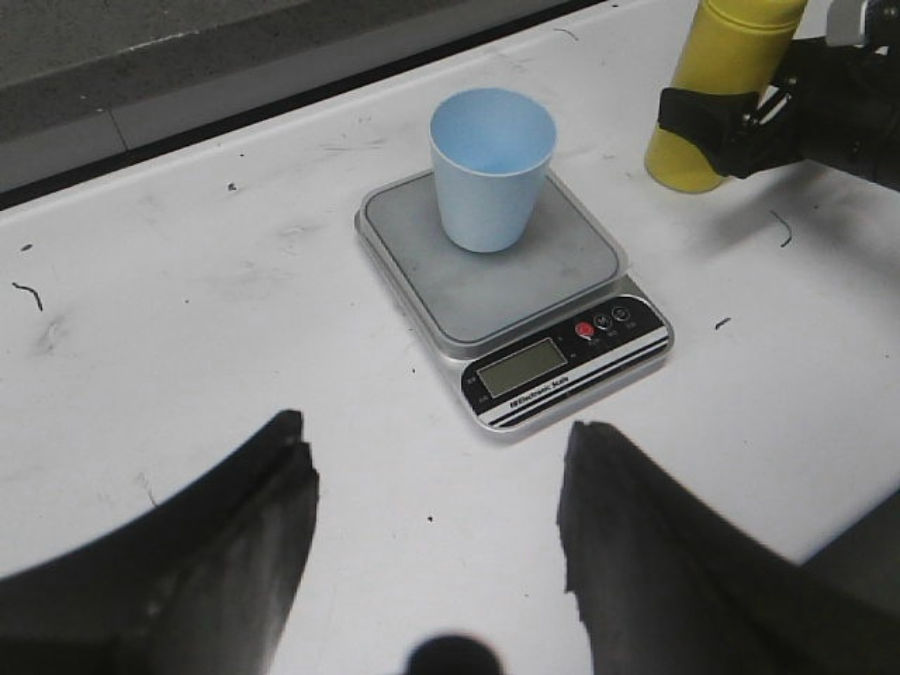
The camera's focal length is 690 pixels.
Input: Would it be a mistake to describe the bottle at pixel 738,38 as being to the right of the cup in this photo?
Output: No
Input: From the camera's view, which side of the cup should you push, left or right, to slide it away from the bottle at pixel 738,38?
Output: Right
